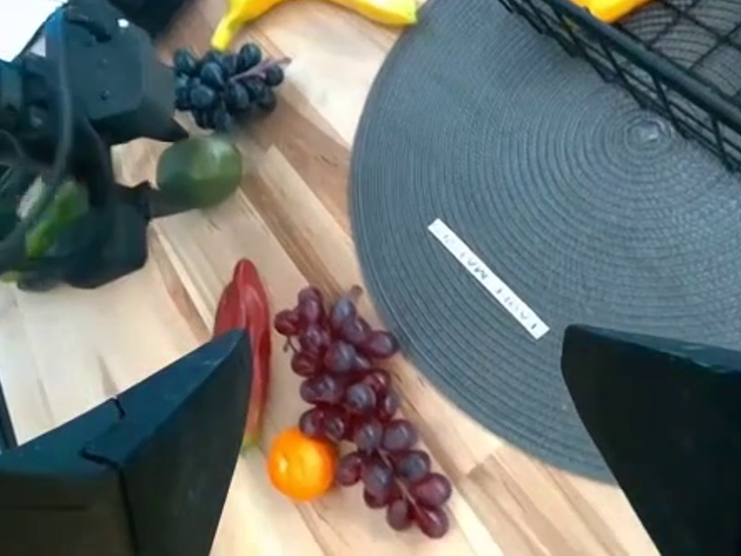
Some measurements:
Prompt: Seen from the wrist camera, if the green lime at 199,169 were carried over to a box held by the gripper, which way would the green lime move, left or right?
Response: right

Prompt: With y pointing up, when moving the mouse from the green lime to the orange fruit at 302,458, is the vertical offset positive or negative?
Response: negative

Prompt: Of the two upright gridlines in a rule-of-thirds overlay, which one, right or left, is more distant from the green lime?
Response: right

